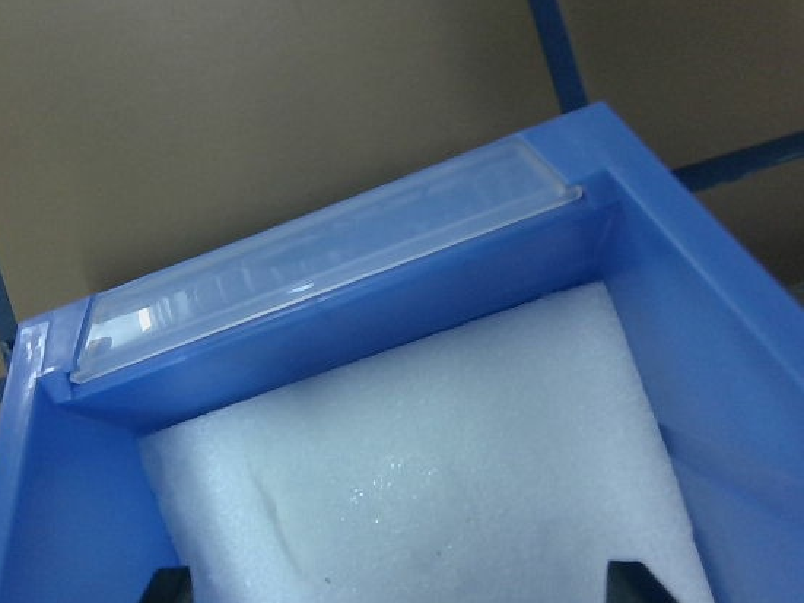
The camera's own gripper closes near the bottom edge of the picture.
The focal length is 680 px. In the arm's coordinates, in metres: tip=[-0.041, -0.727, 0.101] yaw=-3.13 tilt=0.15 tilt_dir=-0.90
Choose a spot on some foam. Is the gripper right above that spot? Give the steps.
Foam: at (406, 517)
Where the gripper would land: (398, 503)
Gap right in the picture ≈ 0.003 m
Gap up in the picture ≈ -0.005 m
Picture right, in the arm's axes = (cos(yaw), sin(yaw)) = (cos(-3.13), sin(-3.13)) = (-1.000, -0.012)
Picture up, in the arm's axes = (-sin(yaw), cos(yaw)) = (0.012, -1.000)
Move = gap right · picture right + gap up · picture up = 0.003 · (-1.000, -0.012) + (-0.005) · (0.012, -1.000) = (-0.003, 0.005) m
Target = tip + move = (-0.041, -0.727) + (-0.003, 0.005) = (-0.044, -0.722) m
Length of the move = √((-0.003)² + 0.005²) = 0.006 m
Lined up (within 0.02 m)? 0.006 < 0.02, so yes
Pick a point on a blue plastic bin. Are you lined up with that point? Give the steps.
Blue plastic bin: at (72, 540)
Where the gripper would land: (398, 503)
Gap right in the picture ≈ -0.094 m
Gap up in the picture ≈ 0.001 m
Picture right, in the arm's axes = (cos(yaw), sin(yaw)) = (cos(-3.13), sin(-3.13)) = (-1.000, -0.012)
Picture up, in the arm's axes = (-sin(yaw), cos(yaw)) = (0.012, -1.000)
Move = gap right · picture right + gap up · picture up = -0.094 · (-1.000, -0.012) + 0.001 · (0.012, -1.000) = (0.094, 0.000) m
Target = tip + move = (-0.041, -0.727) + (0.094, 0.000) = (0.053, -0.727) m
Length of the move = √(0.094² + 0.000²) = 0.094 m
Lined up (within 0.02 m)? 0.094 ≥ 0.02, so no
